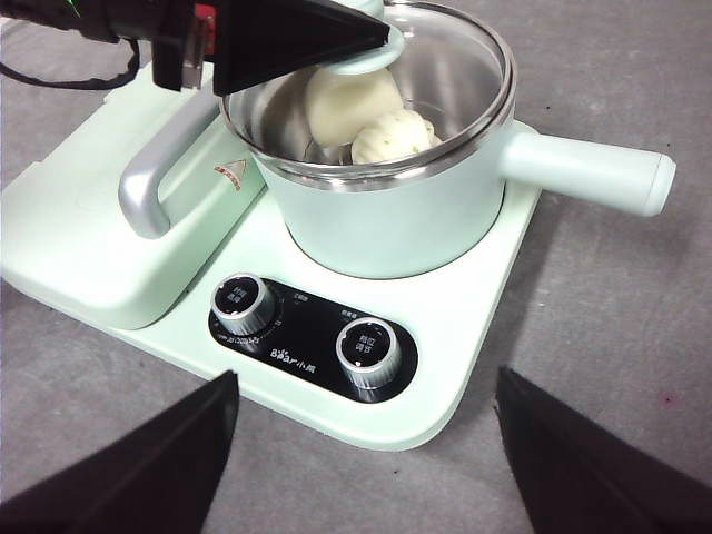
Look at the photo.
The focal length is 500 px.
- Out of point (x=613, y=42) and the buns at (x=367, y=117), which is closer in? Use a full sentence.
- Depth-wise, of point (x=613, y=42) and the buns at (x=367, y=117), the nearer is the buns at (x=367, y=117).
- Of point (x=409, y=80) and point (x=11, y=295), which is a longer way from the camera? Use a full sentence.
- For point (x=409, y=80) versus point (x=11, y=295), the deeper object is point (x=11, y=295).
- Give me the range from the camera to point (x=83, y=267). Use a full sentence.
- The camera depth at point (x=83, y=267) is 31.1 cm.
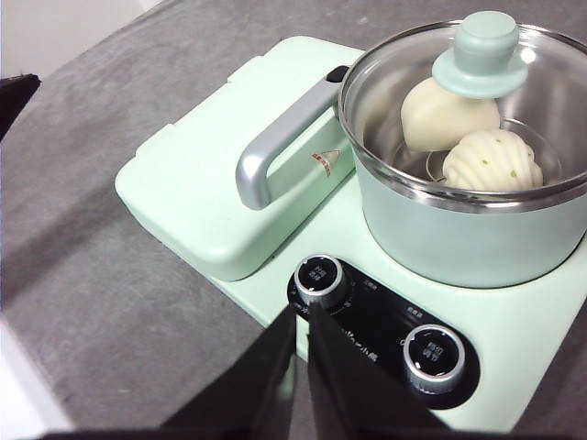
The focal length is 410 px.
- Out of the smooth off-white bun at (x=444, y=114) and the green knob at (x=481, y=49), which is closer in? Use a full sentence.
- Depth-wise, of the smooth off-white bun at (x=444, y=114) and the green knob at (x=481, y=49), the nearer is the green knob.
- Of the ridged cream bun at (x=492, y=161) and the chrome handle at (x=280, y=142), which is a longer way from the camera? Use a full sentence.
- For the ridged cream bun at (x=492, y=161) versus the chrome handle at (x=280, y=142), the deeper object is the chrome handle.
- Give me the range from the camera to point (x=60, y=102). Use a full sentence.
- The camera depth at point (x=60, y=102) is 65.0 cm.
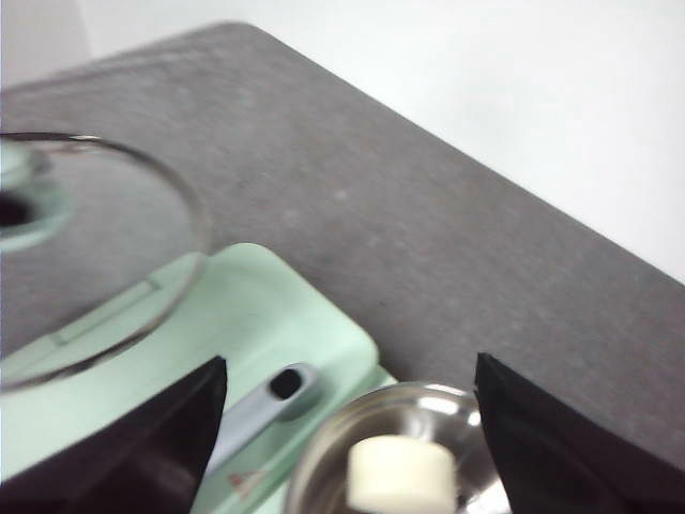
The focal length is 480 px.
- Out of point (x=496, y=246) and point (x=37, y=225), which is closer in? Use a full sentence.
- Depth-wise, of point (x=496, y=246) and point (x=37, y=225), the nearer is point (x=37, y=225).
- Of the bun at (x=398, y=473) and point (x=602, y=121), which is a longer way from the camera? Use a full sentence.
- For the bun at (x=398, y=473) versus point (x=602, y=121), the deeper object is point (x=602, y=121).
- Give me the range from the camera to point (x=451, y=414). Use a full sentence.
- The camera depth at point (x=451, y=414) is 28.6 cm.
